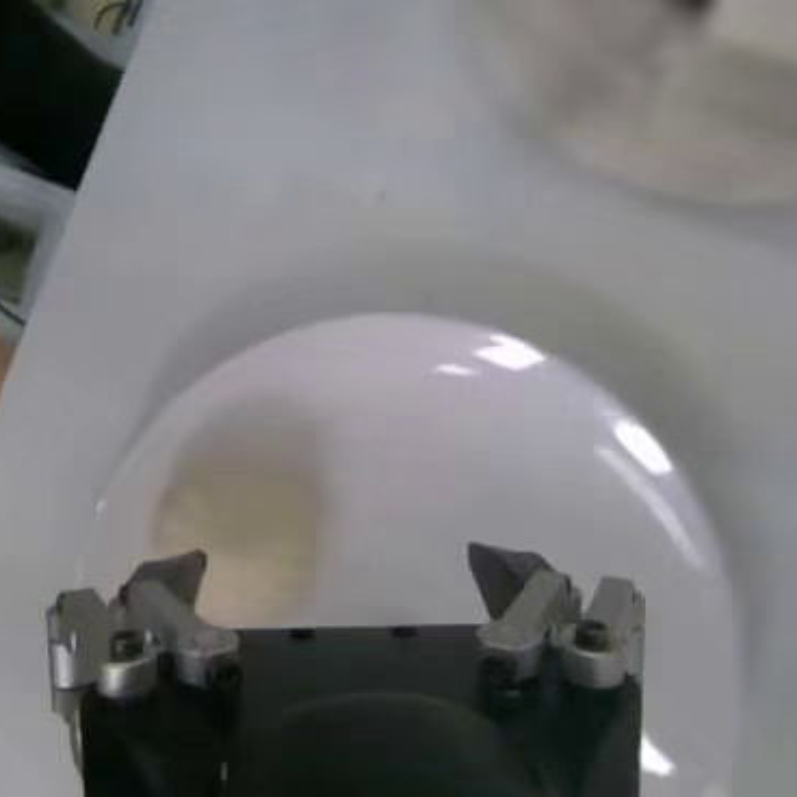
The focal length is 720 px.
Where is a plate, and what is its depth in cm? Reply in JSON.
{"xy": [492, 477], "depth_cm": 35.7}
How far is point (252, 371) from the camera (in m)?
0.35
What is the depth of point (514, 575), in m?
0.20
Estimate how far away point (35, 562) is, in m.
0.38
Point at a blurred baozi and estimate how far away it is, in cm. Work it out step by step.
Position in the image: (239, 510)
Edges: (154, 519), (321, 519)
Size in the image = 321 - 154 = 167 px
Physical size: about 8.4 cm
Distance from the camera = focal length * physical size / size in the image = 720 * 8.4 / 167 = 36.2 cm
